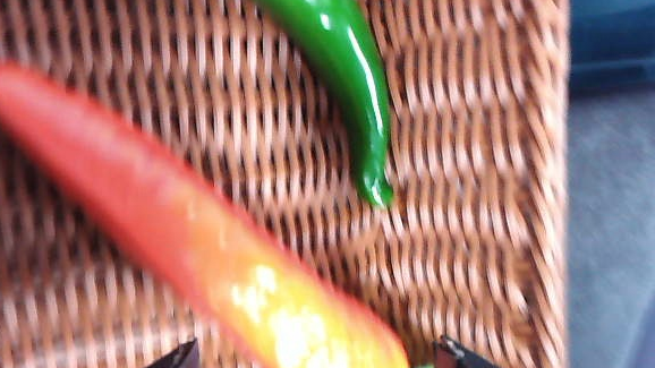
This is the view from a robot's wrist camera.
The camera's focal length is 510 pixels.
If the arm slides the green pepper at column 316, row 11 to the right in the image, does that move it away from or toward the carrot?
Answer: away from
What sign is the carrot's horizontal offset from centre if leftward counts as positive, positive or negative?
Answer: positive
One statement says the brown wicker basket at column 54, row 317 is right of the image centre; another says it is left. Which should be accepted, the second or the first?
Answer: the second
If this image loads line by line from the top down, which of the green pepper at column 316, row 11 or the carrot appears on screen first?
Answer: the green pepper
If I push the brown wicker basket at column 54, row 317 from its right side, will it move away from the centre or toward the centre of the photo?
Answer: away from the centre
